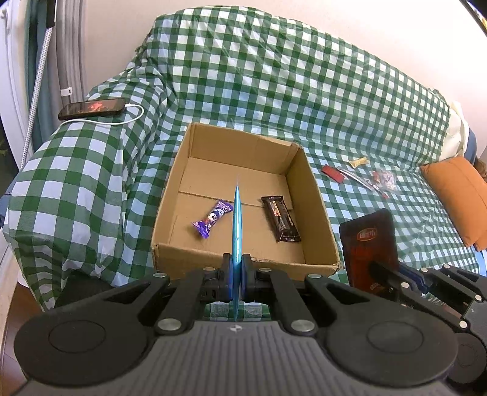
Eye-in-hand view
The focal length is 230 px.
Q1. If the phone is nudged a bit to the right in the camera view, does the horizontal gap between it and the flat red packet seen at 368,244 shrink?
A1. Yes

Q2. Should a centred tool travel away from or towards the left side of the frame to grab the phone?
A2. Towards

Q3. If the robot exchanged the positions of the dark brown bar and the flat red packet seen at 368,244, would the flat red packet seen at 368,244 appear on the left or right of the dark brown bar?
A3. Left

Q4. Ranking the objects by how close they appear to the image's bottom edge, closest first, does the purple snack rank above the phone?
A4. Yes

